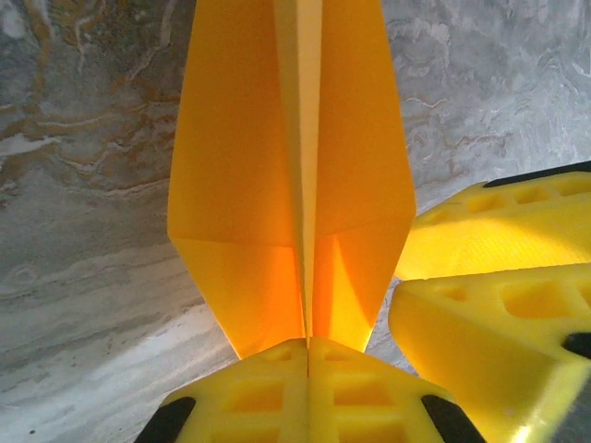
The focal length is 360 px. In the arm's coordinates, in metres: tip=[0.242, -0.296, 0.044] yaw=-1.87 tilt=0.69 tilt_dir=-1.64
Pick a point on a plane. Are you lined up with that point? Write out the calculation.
Plane: at (249, 185)
Spot straight below the gripper: (244, 308)
Error right in the picture: about -0.010 m
Error up in the picture: about 0.045 m
Picture right, in the arm's axes = (cos(yaw), sin(yaw)) = (cos(-1.87), sin(-1.87)) = (-0.295, -0.956)
Picture up, in the arm's axes = (-sin(yaw), cos(yaw)) = (0.956, -0.295)
Move = error right * picture right + error up * picture up = -0.010 * (-0.295, -0.956) + 0.045 * (0.956, -0.295) = (0.046, -0.004) m
New position = tip + move = (0.242, -0.296) + (0.046, -0.004) = (0.288, -0.300) m
Distance to move = sqrt(0.046^2 + (-0.004)^2) = 0.046 m
Lined up (within 0.02 m)? 0.046 >= 0.02, so no
